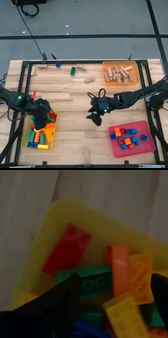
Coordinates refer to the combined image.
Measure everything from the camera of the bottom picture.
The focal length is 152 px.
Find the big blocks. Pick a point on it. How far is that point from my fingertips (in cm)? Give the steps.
Where the fingertips would meet: at (117, 281), depth: about 11.0 cm
Big blocks: at (114, 284), depth: about 17.4 cm
Forward = object depth - fingertip depth = 17.4 - 11.0 = 6.4 cm
Right of the fingertips: about 0.2 cm
Down from the fingertips: about 1.5 cm
Total distance = sqrt(forward^2 + right^2 + down^2) = sqrt(6.4^2 + 0.2^2 + 1.5^2) = 6.6 cm
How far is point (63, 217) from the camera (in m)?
0.195
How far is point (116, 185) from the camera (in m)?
0.212
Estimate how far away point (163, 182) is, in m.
0.230
